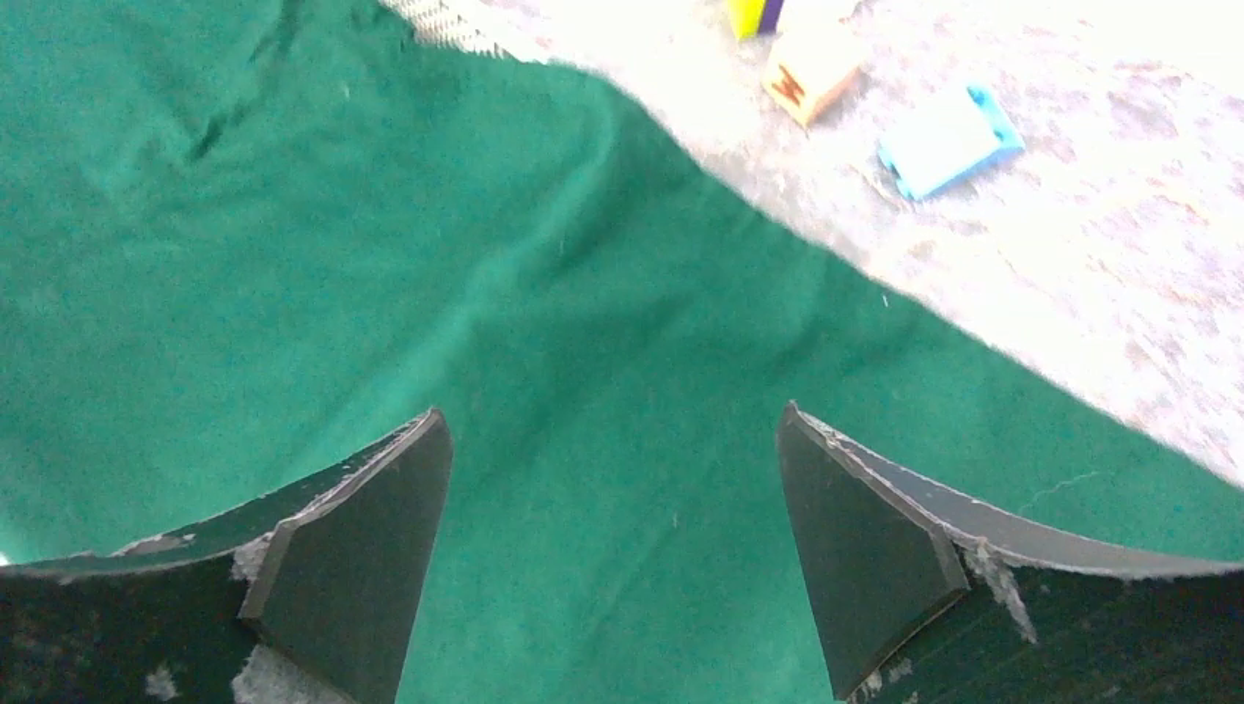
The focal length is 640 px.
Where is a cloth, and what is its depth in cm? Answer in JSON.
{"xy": [348, 226], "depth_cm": 27.2}
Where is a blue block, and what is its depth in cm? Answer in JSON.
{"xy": [957, 138], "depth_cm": 26.8}
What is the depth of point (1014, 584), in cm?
6.1
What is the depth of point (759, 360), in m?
0.270
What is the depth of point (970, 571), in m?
0.069
